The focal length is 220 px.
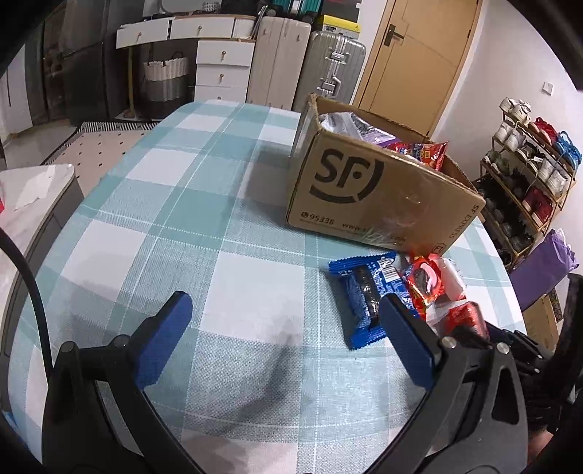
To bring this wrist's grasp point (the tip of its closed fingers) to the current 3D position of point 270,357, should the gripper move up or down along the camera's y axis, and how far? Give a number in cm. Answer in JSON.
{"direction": "down", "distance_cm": 5.8}

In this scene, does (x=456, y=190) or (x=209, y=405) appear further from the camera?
(x=456, y=190)

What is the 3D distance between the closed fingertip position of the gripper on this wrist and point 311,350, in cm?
6.6

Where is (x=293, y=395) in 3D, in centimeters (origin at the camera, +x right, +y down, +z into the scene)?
(0.6, 11.6, 12.7)

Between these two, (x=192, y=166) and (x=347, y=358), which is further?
(x=192, y=166)

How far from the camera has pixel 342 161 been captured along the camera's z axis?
0.559 feet

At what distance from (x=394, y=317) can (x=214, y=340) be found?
0.12 m

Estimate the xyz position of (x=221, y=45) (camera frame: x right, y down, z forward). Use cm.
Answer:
(-40.9, -117.3, 102.8)

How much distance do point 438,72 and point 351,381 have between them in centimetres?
265.4

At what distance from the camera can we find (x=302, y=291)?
7.49 inches

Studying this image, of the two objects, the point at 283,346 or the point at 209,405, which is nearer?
the point at 209,405

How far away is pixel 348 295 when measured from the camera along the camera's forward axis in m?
0.20

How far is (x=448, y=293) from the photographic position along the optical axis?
0.653ft

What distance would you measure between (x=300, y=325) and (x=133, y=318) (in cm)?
13.5

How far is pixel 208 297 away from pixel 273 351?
0.07 meters

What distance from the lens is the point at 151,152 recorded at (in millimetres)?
282

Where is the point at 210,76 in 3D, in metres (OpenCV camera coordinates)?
(-0.510, -1.038, 1.203)

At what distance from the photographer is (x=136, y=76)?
1.17 m

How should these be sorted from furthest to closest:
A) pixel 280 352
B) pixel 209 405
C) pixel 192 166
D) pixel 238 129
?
pixel 238 129 > pixel 192 166 > pixel 280 352 > pixel 209 405

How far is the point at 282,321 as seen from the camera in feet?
0.55

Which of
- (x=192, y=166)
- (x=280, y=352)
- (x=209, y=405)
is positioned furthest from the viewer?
(x=192, y=166)

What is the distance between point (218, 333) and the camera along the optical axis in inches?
5.81

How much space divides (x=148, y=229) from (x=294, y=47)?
1.43 meters

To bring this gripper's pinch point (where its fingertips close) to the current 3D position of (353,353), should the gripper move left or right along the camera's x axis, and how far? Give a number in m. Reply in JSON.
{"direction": "right", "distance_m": 0.056}

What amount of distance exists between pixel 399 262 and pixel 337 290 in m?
0.10

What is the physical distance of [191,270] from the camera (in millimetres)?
178

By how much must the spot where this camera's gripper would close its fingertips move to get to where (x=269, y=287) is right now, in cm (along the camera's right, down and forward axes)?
(-1.4, 1.4, 5.6)
